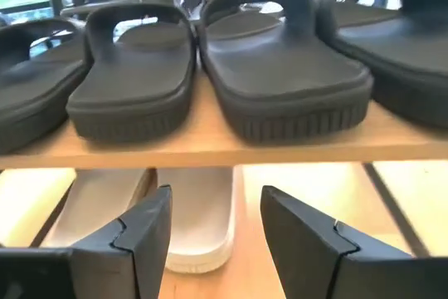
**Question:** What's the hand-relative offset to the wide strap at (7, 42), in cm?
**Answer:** left 16.2 / up 6.5 / forward 14.3

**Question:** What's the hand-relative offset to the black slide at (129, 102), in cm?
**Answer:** left 4.5 / up 2.9 / forward 6.2

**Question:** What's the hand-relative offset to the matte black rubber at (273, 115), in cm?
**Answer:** right 3.2 / up 2.7 / forward 3.6

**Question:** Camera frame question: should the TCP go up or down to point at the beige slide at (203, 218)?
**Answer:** down

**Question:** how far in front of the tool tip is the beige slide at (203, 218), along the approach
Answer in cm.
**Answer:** 12.6

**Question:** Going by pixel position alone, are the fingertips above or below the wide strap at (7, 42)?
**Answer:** below

